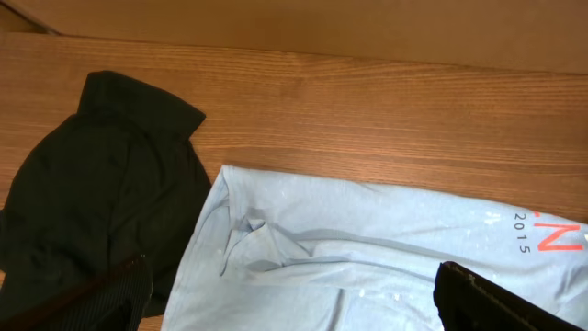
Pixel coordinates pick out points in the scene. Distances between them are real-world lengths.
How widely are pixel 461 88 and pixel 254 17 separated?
345 millimetres

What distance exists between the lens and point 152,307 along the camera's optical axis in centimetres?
40.1

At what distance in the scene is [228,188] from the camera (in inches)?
17.51

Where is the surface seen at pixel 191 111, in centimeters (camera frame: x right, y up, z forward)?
(-16.1, 8.5, 46.4)

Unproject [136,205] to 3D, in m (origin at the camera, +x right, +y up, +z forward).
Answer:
(-0.228, -0.056, 0.426)

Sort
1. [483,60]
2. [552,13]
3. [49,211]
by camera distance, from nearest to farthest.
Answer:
[552,13]
[49,211]
[483,60]

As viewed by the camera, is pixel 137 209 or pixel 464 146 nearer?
pixel 137 209

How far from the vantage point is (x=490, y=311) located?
0.229 ft

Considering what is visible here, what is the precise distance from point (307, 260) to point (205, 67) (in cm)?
34.4

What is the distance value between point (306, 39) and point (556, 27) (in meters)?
0.323

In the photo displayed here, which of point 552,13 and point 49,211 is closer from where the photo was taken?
point 552,13

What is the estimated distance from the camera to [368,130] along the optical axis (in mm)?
467

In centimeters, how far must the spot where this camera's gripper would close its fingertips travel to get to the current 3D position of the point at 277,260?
34.5

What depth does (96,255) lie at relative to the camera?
40.5cm

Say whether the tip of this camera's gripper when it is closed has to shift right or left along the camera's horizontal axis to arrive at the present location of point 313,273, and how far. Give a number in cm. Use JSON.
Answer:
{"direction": "right", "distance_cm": 2.7}

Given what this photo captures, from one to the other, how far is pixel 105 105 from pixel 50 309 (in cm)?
47.8

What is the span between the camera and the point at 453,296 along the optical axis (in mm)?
85

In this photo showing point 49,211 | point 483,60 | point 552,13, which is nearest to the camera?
point 552,13

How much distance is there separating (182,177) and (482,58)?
0.494 metres

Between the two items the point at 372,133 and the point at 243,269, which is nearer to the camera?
the point at 243,269

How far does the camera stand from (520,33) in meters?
0.392

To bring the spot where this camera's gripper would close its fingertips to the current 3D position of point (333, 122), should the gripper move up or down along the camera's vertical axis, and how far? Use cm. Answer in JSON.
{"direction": "up", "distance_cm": 10.2}

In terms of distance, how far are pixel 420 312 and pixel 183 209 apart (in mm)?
364

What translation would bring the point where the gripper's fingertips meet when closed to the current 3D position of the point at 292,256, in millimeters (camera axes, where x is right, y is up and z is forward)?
(-2, -94, 330)

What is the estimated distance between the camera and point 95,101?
0.457 metres

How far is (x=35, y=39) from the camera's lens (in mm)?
496

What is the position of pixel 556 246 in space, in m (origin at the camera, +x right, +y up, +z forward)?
(0.381, -0.118, 0.431)
